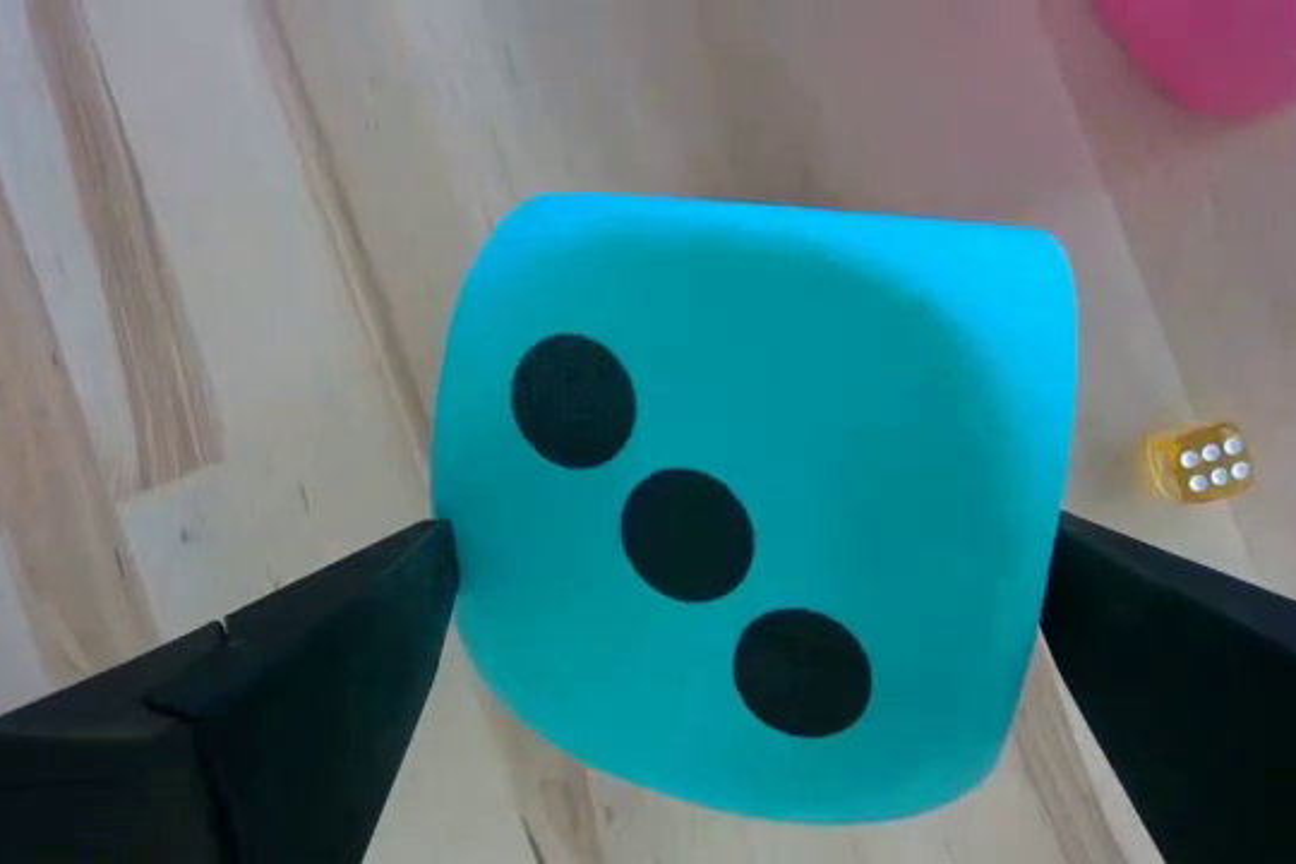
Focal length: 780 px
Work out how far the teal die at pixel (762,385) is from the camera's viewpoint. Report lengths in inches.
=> About 3.6 in
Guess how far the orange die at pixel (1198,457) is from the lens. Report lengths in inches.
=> About 5.9 in
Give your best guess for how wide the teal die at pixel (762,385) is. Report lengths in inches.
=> About 3.0 in
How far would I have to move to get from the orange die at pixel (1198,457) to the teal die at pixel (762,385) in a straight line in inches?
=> About 4.2 in
